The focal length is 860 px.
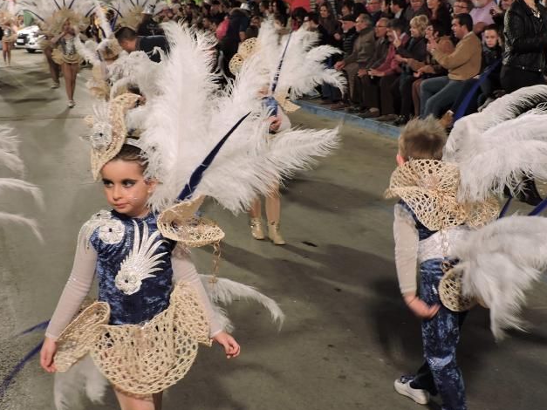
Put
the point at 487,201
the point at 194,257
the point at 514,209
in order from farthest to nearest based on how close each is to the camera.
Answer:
the point at 514,209
the point at 194,257
the point at 487,201

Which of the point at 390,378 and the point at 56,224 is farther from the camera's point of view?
the point at 56,224

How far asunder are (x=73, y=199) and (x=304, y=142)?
616 centimetres

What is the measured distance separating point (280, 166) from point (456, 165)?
944 millimetres

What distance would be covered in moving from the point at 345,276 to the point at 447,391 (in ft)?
9.08

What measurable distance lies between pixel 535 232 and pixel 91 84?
7335 mm

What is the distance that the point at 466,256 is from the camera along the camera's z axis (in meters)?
3.83

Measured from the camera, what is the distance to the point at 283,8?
1899 centimetres

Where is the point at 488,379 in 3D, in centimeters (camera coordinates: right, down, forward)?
(123, 99, 495)

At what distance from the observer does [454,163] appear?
410cm

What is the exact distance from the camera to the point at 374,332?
18.7ft

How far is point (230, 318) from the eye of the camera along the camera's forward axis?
597 centimetres

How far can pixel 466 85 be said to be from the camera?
11445 mm

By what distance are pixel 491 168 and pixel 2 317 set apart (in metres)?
3.75

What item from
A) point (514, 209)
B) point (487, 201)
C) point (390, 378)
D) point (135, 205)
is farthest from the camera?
point (514, 209)

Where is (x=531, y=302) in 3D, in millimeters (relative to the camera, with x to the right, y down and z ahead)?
(1848, 696, 6211)

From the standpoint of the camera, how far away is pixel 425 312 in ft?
13.3

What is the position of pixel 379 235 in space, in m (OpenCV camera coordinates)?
(0.99, 0.29, 8.04)

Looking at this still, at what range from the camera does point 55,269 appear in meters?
7.11

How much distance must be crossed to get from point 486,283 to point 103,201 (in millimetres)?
6431

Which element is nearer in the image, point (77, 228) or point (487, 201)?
point (487, 201)

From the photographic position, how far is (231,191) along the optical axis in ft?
11.3
